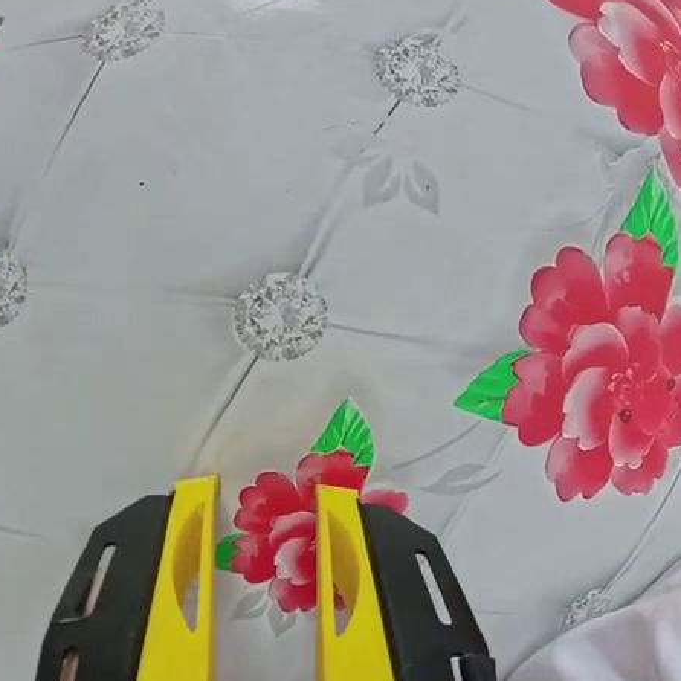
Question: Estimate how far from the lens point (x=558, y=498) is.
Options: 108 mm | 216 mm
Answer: 216 mm

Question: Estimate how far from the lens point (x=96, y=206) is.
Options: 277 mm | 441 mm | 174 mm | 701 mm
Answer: 174 mm

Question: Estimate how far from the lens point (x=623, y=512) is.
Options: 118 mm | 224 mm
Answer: 224 mm

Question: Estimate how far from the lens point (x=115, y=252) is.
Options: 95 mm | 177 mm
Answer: 177 mm

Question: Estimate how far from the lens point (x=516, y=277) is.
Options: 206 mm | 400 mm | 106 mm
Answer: 206 mm

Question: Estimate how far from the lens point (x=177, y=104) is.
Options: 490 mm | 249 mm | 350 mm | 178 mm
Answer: 178 mm

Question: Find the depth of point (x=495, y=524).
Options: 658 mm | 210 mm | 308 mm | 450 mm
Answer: 210 mm

